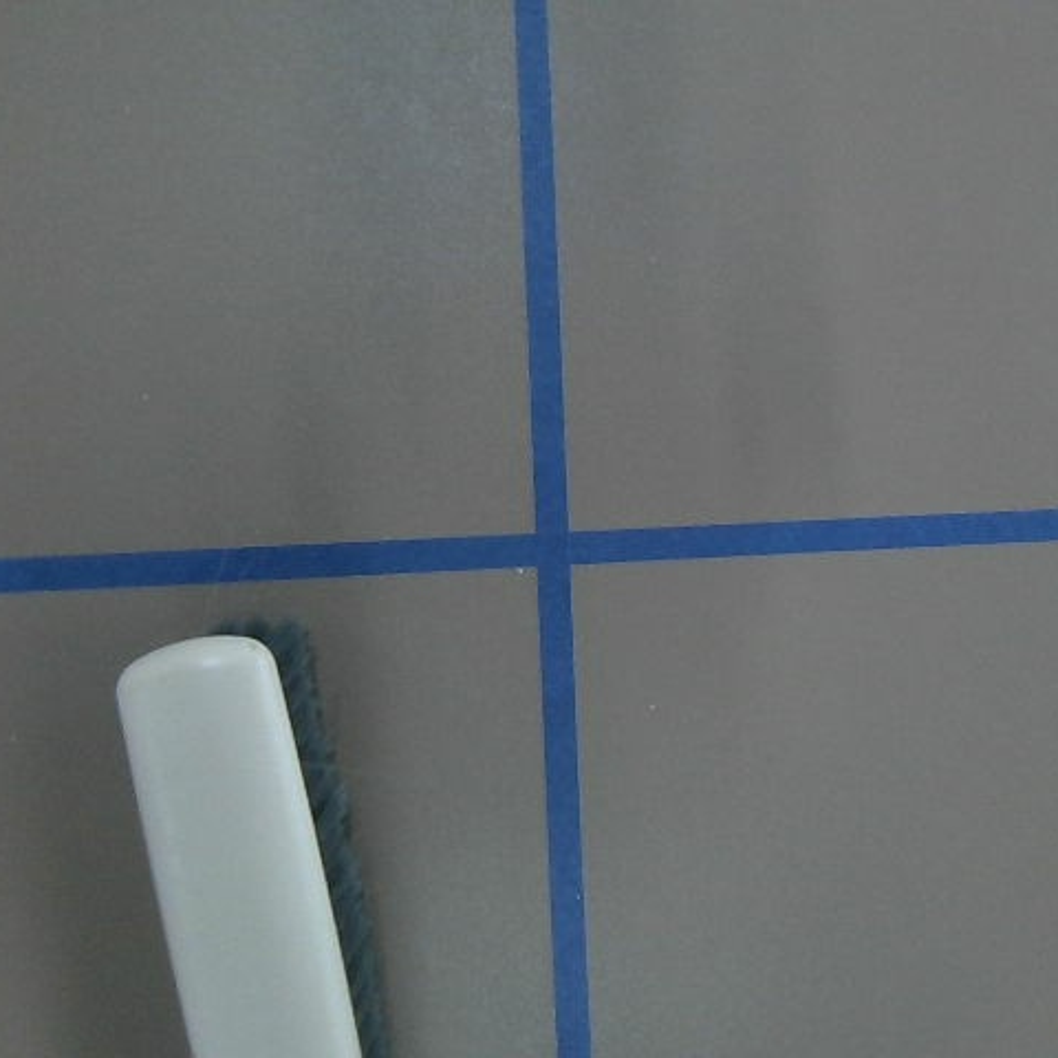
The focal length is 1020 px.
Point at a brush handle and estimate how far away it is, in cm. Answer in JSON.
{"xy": [228, 827], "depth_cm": 24.0}
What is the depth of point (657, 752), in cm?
30.2
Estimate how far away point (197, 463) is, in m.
0.292
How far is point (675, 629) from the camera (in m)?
0.303
